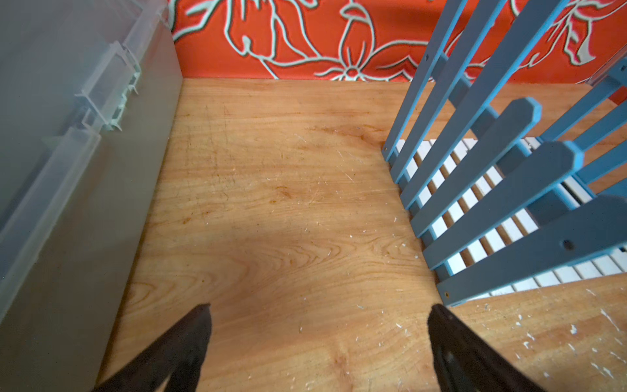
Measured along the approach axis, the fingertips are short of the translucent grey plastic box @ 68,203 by 5.4 centimetres.
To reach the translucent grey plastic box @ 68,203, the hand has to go left.
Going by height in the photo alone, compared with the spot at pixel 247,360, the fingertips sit higher.
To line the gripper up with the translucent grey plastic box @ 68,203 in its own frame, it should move 15.3 centimetres left and 2.0 centimetres up.
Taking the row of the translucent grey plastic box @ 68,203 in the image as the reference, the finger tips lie below it.
